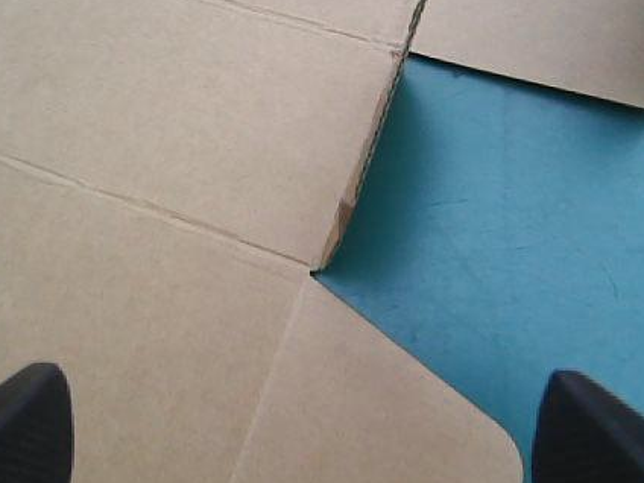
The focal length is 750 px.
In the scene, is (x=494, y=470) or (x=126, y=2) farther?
(x=126, y=2)

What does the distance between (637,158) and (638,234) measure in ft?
0.096

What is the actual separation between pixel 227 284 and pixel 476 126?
11.8 cm

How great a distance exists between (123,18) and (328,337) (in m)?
0.175

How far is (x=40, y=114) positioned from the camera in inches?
13.30

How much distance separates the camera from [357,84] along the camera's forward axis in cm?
31.3

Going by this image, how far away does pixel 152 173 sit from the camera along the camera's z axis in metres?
0.321

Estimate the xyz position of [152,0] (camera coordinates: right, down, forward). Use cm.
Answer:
(-7.8, -11.1, 34.1)

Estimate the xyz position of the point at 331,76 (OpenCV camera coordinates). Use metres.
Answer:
(0.004, -0.070, 0.316)

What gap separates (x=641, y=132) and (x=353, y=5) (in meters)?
0.127

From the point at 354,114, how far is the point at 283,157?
3.5 cm

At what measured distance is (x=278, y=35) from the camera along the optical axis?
32.5 cm

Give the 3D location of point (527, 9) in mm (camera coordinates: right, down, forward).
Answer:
(83, -94, 307)

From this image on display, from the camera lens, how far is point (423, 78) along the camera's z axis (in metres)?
0.309

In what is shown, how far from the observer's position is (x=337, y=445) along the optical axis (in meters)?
0.283

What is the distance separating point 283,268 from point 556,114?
123 millimetres

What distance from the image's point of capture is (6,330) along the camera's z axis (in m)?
0.318

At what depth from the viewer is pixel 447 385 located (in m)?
0.281

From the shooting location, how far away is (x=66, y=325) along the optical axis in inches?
12.34
